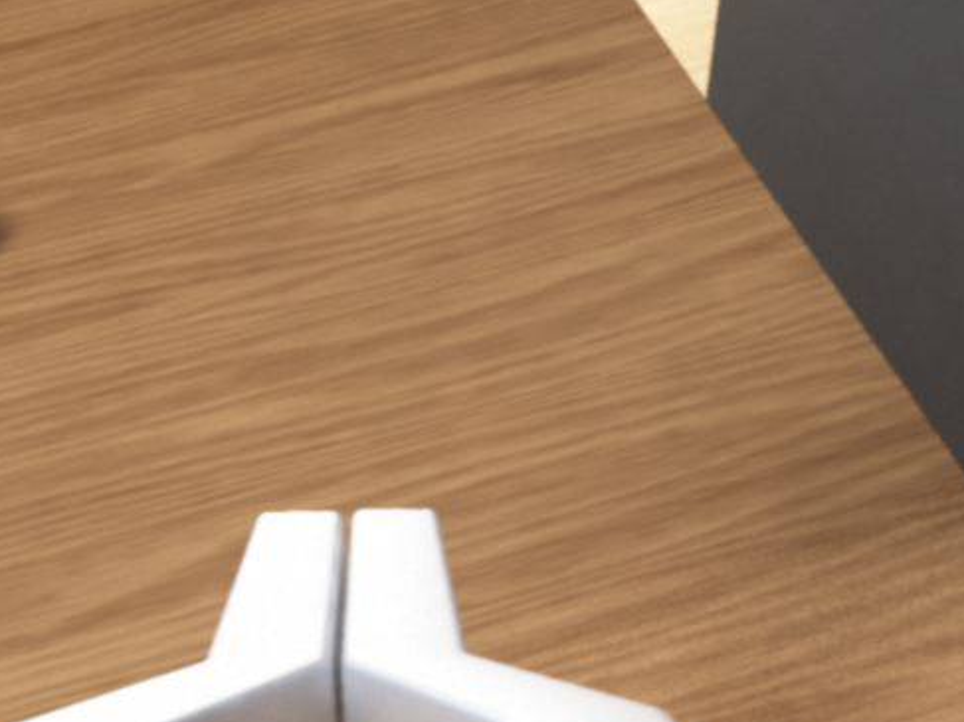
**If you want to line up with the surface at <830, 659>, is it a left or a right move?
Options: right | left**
right

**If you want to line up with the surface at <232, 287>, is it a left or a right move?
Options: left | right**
left

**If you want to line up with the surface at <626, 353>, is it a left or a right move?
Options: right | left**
right

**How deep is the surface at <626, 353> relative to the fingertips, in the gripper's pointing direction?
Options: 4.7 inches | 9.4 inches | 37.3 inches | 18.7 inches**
9.4 inches

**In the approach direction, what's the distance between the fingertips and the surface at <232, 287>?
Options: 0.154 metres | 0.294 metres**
0.294 metres

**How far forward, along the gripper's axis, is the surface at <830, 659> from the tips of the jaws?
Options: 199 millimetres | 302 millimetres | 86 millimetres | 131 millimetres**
131 millimetres

